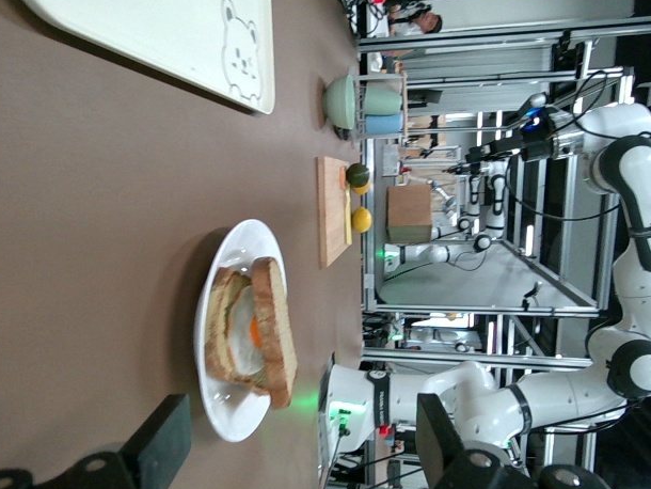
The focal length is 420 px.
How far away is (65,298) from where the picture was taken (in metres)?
0.236

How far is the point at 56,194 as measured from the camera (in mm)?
229

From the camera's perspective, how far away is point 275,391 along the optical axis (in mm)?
381

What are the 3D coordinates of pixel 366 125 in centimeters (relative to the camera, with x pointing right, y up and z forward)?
(12.6, 36.5, 126.9)

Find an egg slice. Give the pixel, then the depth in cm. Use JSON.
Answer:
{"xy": [239, 342], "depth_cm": 40.3}

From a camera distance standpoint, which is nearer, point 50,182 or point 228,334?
point 50,182

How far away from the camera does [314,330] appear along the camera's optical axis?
853mm

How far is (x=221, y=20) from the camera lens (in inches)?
16.70

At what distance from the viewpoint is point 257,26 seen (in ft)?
1.716

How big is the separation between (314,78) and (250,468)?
70.4cm

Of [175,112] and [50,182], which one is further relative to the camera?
[175,112]

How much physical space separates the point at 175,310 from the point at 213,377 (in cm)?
8.7

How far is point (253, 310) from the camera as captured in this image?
1.405ft

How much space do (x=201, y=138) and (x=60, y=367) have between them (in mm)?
233

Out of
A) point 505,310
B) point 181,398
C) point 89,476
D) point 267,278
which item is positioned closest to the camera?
point 89,476

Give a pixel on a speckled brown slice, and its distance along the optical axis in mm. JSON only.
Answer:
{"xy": [275, 328], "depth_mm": 383}

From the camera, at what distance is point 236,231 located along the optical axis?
39.5 cm

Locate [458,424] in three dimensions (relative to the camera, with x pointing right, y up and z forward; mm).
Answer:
(283, -384, 869)

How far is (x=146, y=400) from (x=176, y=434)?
7.64 inches
